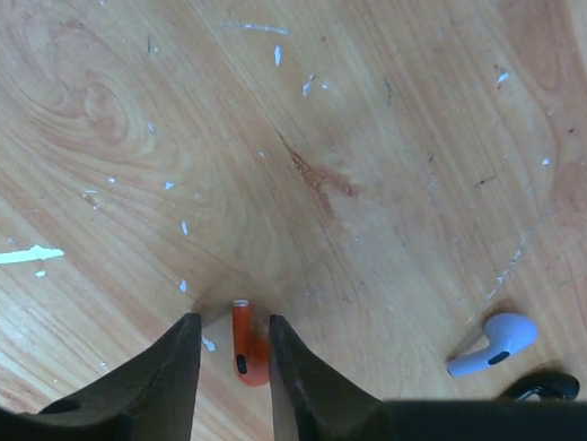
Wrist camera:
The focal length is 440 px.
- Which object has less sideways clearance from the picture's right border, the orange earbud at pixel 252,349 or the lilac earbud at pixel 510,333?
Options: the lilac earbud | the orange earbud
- the lilac earbud
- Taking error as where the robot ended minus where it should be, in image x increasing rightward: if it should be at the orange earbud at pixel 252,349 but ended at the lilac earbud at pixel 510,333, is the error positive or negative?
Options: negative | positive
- positive
